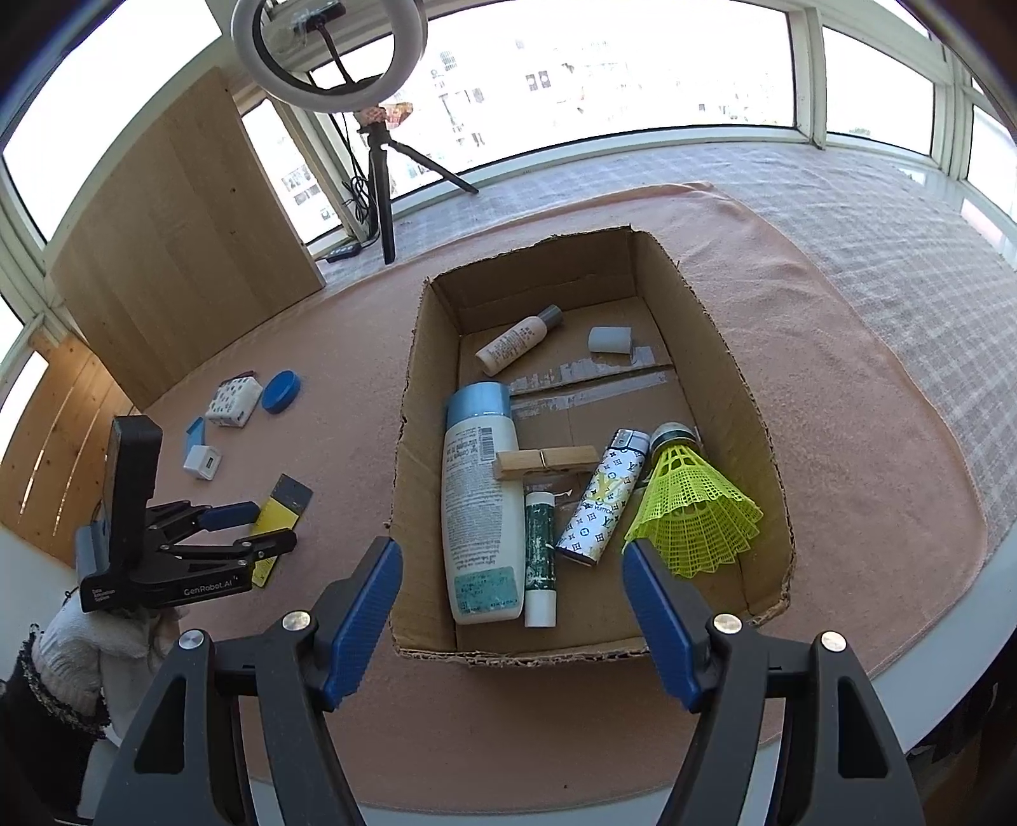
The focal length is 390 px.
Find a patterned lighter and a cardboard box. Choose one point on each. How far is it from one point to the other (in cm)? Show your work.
Patterned lighter: pixel (603, 502), depth ≈ 19.5 cm
Cardboard box: pixel (413, 445), depth ≈ 20.9 cm
Gap across the image ≈ 10.4 cm
Depth gap = 20.9 - 19.5 = 1.4 cm
Distance = sqrt(gap across the image^2 + depth gap^2) = sqrt(10.4^2 + 1.4^2) = 10.5 cm
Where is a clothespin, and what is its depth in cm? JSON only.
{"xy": [546, 463], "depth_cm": 20.5}
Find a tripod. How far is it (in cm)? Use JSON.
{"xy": [382, 190], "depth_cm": 40.9}
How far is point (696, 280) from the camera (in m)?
0.290
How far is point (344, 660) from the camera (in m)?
0.068
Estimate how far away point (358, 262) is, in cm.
49.5
